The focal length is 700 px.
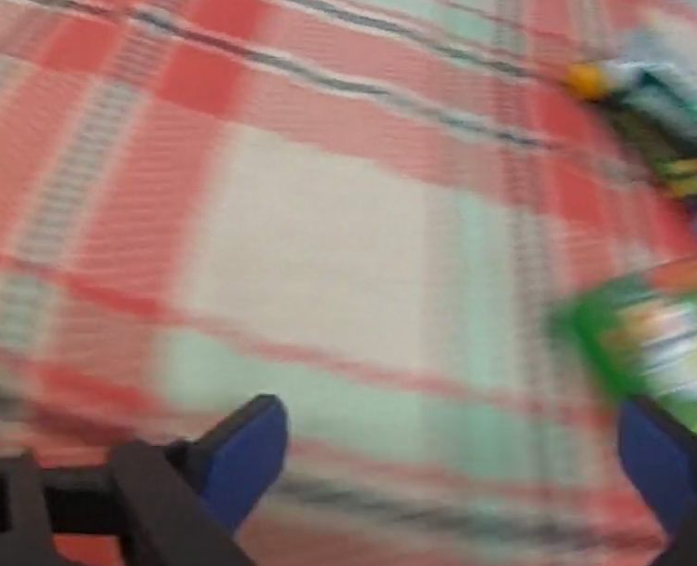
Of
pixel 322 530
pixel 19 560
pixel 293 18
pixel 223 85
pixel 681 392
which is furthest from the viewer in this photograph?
pixel 293 18

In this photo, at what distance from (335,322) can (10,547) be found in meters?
0.131

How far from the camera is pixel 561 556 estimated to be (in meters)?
0.166

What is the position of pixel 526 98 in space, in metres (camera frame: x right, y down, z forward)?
(0.077, -0.081, 0.290)

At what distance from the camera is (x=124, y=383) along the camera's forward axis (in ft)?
0.539

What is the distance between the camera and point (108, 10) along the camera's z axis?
0.244 meters

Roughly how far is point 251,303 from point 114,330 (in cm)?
3.9

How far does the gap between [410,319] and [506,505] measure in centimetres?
6.0

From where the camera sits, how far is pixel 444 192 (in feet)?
0.779

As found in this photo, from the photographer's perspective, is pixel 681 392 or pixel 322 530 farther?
pixel 681 392

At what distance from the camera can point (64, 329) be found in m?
0.168

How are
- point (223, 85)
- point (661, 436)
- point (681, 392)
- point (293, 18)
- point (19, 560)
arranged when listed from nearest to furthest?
1. point (19, 560)
2. point (661, 436)
3. point (681, 392)
4. point (223, 85)
5. point (293, 18)

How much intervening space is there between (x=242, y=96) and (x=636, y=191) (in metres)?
0.166

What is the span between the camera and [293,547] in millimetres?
151

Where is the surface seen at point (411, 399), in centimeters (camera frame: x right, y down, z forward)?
(1.6, 3.1, 18.5)

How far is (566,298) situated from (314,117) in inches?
4.24

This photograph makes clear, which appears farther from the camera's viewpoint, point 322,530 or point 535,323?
point 535,323

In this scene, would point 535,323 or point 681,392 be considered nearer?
point 681,392

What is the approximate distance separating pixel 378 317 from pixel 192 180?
0.071 m

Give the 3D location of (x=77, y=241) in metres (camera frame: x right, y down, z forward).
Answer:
(-0.076, -0.011, 0.184)

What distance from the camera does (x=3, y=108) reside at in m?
0.202

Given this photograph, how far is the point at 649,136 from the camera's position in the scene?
282 millimetres

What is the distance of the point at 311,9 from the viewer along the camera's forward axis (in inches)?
11.05
